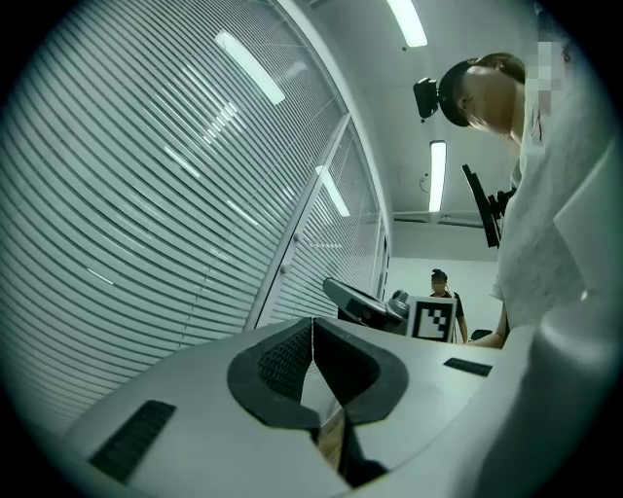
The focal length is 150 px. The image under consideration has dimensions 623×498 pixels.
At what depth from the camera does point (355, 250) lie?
3.248 ft

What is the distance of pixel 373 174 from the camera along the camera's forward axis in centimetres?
134.2

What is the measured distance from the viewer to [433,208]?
176.1 cm

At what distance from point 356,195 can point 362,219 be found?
19.9cm

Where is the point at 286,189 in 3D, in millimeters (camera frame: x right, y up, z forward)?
(-82, 200, 474)

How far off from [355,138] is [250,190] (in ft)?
3.645

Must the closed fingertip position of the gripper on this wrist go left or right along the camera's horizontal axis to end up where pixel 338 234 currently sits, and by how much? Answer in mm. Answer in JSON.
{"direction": "right", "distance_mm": 136}

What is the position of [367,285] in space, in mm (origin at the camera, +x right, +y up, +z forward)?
(515, -343, 1269)

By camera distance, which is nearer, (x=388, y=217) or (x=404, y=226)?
(x=388, y=217)

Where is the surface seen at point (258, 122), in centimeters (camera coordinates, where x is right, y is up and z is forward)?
(-16.0, 38.4, 35.1)

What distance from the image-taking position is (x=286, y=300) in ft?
1.551

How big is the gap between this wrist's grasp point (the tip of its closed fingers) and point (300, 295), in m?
0.439

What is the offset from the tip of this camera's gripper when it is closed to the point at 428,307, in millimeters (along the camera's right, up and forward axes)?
(131, -18, 29)

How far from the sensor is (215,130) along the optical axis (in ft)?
0.859

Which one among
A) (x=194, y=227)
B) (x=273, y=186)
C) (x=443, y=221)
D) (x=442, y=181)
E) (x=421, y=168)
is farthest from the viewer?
(x=443, y=221)

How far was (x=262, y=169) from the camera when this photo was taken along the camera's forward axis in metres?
0.391

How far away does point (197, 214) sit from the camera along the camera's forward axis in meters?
0.266

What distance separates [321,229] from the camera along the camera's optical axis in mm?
631

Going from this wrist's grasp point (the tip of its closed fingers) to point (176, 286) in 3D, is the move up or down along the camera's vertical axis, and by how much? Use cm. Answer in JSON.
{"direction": "down", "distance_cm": 2.6}

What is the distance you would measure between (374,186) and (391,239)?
5.497 ft

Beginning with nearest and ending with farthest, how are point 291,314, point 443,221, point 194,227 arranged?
point 194,227 < point 291,314 < point 443,221

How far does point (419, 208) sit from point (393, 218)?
60.4cm

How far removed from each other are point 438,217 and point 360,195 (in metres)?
2.858

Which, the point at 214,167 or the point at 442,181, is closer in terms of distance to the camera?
the point at 214,167

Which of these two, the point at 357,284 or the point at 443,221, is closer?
the point at 357,284

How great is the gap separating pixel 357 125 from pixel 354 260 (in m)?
1.098

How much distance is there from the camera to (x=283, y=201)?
46.6 cm
